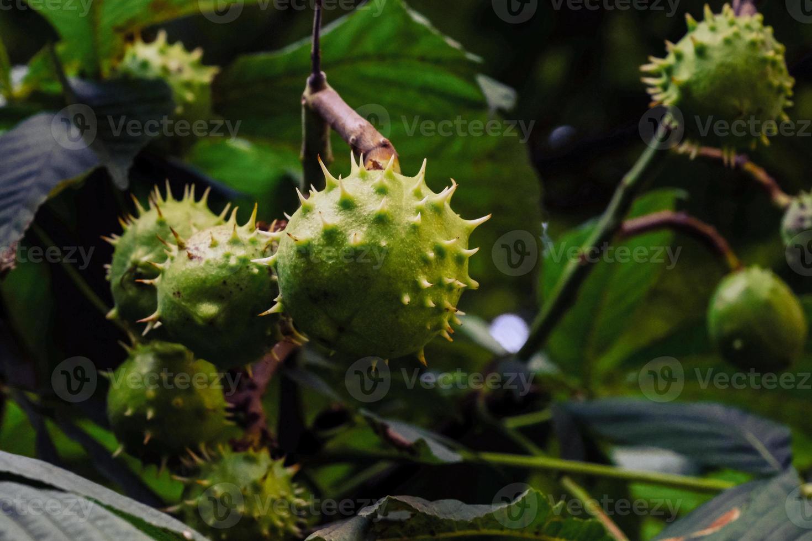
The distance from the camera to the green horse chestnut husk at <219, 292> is 11.6in.
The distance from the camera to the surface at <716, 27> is 13.8in.
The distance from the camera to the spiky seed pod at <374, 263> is 10.7in.
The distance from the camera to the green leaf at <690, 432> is 16.1in.
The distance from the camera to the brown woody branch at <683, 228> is 16.9in.
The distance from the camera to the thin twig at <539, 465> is 15.0in.
